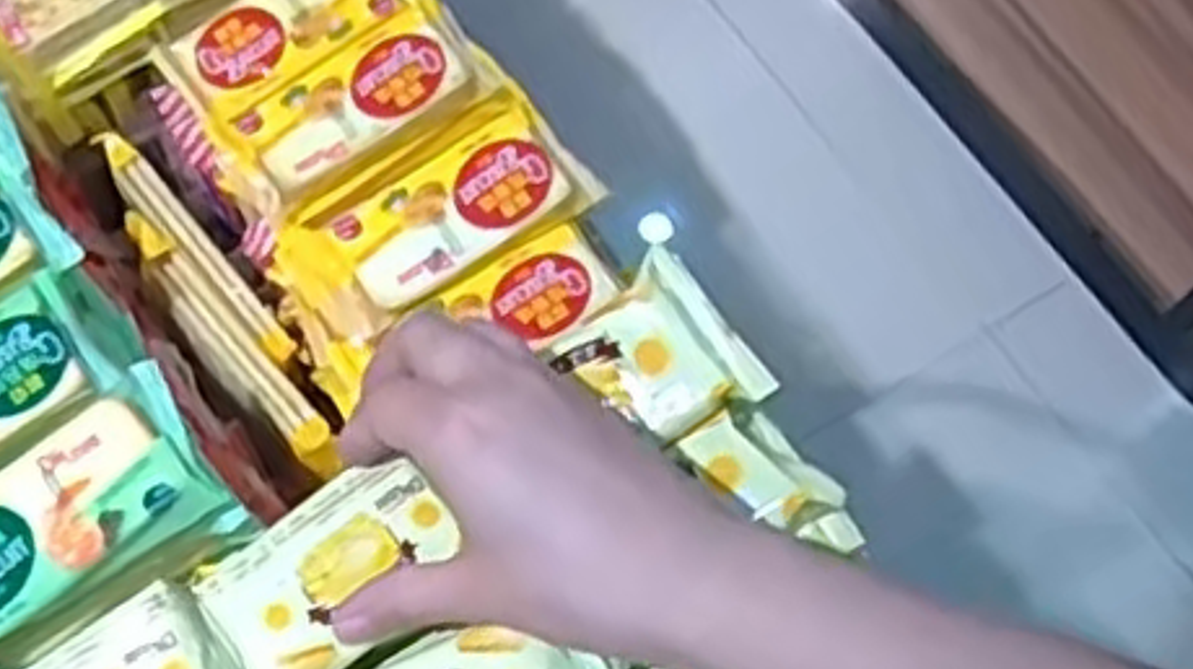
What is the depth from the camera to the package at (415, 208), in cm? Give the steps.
Opposite edges: (301, 305), (561, 144)
Actual span parallel to the image plane ~ 11.6 cm
Span in pixels = sqrt((561 - 301)**2 + (305 - 144)**2) = 306 px
Focal length ~ 1450 px
Depth = focal length * actual span / span in pixels = 1450 * 11.6 / 306 = 55.0 cm
